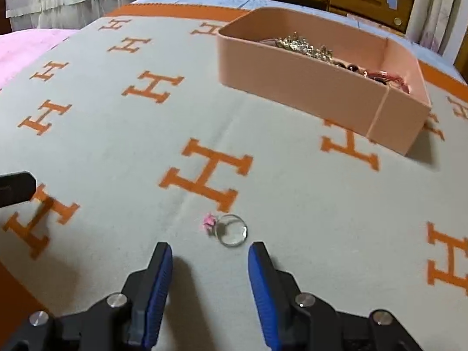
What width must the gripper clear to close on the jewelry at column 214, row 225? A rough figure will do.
Close to 2 centimetres.

